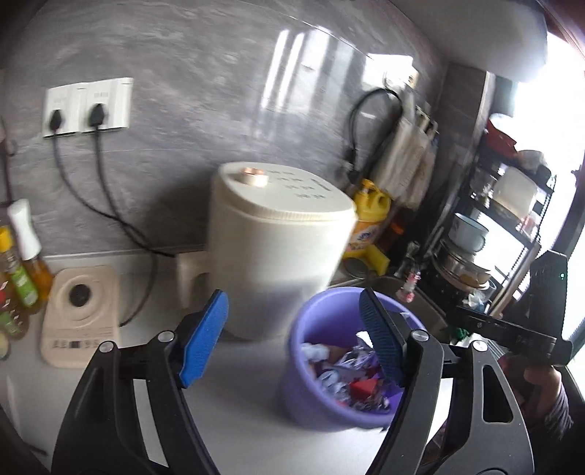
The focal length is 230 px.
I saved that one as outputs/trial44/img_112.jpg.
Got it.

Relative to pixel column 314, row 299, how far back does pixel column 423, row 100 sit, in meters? 0.271 metres
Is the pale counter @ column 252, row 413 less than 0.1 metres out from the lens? no
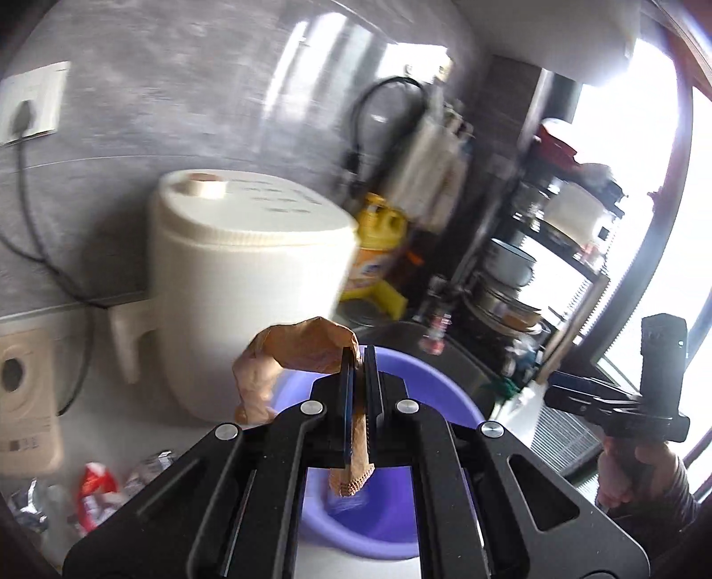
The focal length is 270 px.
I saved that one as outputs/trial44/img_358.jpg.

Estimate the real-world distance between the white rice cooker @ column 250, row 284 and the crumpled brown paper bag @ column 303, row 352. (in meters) 0.091 metres
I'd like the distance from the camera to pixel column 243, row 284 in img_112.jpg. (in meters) 0.284 metres
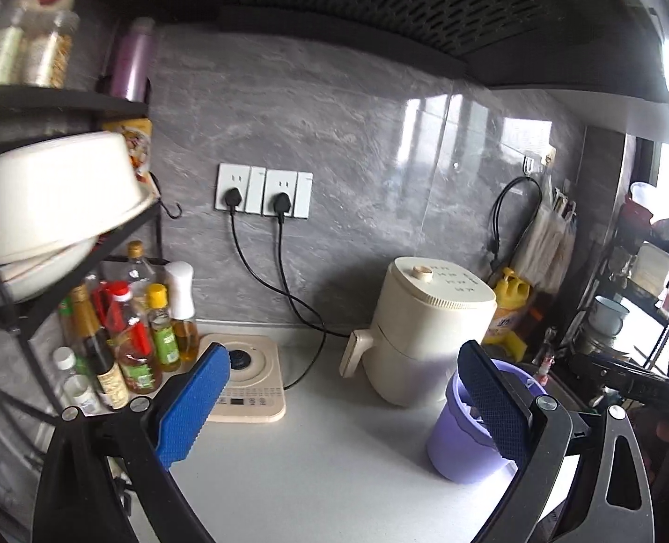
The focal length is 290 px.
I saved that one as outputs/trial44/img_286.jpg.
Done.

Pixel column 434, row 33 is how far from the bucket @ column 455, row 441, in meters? 0.645 metres
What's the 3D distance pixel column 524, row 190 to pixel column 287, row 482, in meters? 0.846 metres
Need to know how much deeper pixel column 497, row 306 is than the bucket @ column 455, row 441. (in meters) 0.345 metres
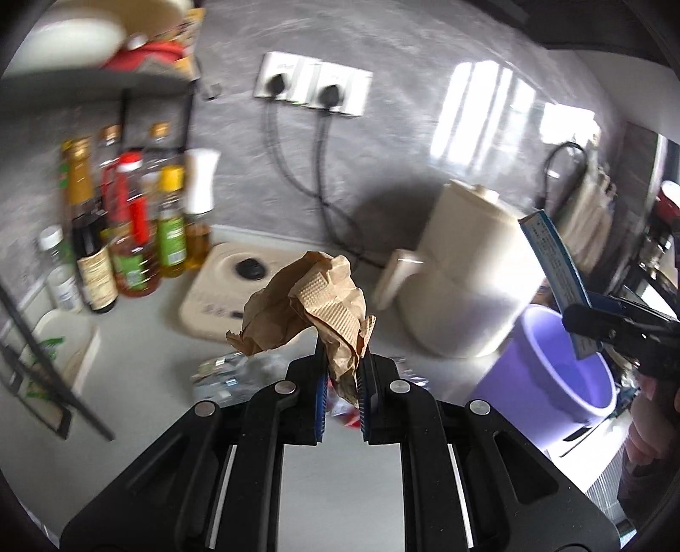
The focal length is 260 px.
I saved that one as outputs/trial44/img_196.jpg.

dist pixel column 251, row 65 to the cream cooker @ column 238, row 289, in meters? 0.371 metres
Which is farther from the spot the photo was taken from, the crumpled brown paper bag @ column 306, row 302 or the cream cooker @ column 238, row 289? the cream cooker
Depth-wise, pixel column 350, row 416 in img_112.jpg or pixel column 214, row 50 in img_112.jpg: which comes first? pixel column 350, row 416 in img_112.jpg
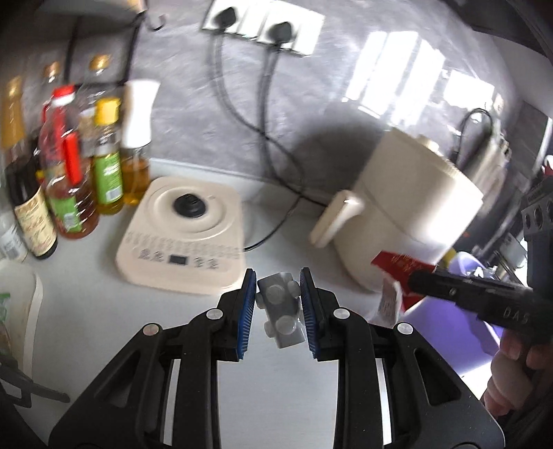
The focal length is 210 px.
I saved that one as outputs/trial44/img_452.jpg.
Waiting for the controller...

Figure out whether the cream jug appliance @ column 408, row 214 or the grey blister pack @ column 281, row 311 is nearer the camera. the grey blister pack
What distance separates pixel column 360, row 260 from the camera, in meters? 0.330 metres
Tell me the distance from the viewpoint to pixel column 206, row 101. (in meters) 0.299 metres
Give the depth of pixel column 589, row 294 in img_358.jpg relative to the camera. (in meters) 0.436 metres
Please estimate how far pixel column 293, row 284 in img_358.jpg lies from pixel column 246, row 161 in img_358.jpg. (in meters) 0.243 metres
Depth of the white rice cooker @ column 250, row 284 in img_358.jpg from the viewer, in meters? 0.194 metres
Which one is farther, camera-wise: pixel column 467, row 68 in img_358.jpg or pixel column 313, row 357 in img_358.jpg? pixel column 467, row 68 in img_358.jpg
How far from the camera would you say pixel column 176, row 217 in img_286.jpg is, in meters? 0.447 metres
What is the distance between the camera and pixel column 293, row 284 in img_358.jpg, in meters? 0.224 metres
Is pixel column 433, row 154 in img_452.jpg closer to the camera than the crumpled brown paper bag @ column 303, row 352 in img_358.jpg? no
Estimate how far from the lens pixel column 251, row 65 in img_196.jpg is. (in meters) 0.310 metres
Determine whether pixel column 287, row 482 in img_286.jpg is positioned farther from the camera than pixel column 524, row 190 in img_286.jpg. no
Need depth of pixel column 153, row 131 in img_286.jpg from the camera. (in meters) 0.397 metres
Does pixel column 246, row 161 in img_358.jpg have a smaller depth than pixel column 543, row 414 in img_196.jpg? no
